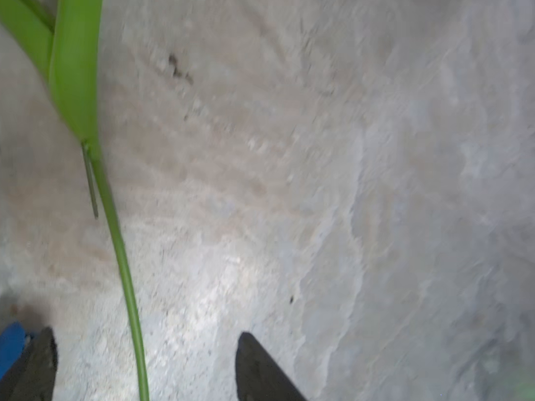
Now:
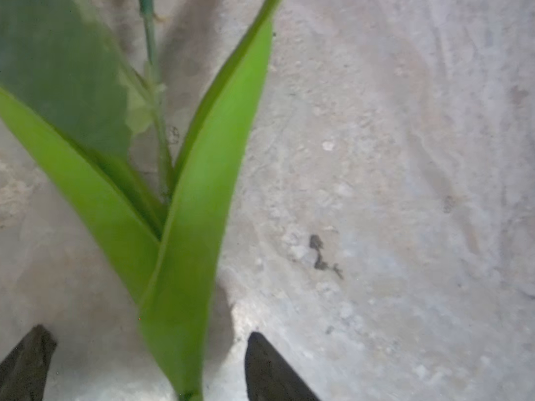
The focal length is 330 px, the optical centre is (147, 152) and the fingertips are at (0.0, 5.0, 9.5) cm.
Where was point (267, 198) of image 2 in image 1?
[138, 31]
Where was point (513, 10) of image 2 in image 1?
out of view
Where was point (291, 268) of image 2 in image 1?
[158, 76]
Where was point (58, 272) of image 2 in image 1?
[7, 81]
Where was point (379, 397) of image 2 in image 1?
[224, 162]
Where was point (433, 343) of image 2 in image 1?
[258, 125]
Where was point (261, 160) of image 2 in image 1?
[132, 6]
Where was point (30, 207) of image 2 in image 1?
out of view
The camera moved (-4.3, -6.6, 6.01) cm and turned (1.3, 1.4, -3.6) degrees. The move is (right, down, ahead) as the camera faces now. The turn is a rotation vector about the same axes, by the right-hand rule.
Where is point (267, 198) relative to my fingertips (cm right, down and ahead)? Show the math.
Match in image 1: (138, 31)
Lens distortion: small
Without the rotation = (138, 31) rotated by (-1.3, -1.4, 3.6) degrees = (137, 39)
Disparity in y = 39 - 198 = -159 px
Pixels from centre = 39 - 152 = -113 px
Depth = (focal length · move down - pixels from centre · move ahead) / disparity = (330 · (-6.6) - (-113) · 6.01) / (-159) = (-2178 - (-679.13)) / (-159) = -1498.87 / (-159) = 9.4 cm
Right of the camera = (x - centre x) · depth / focal length = (267 - 147) · 9.4 / 330 = 3.4 cm
Down from the camera = (y - centre y) · depth / focal length = (198 - 152) · 9.4 / 330 = 1.3 cm
Offset = (right, down, depth) - fingertips = (3.4, 1.3, 9.4) - (0.0, 5.0, 9.5) = (3.4, -3.7, -0.1) cm
Between the fingers? no
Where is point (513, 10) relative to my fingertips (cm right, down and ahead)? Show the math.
Match in image 1: out of view, so can't triangulate
Depth ≈ 11.0 cm
Right of the camera ≈ 12.2 cm
Down from the camera ≈ -4.5 cm
Offset = (right, down, depth) - fingertips = (12.2, -4.5, 11.0) - (0.0, 5.0, 9.5) = (12.2, -9.5, 1.5) cm
Between the fingers? no
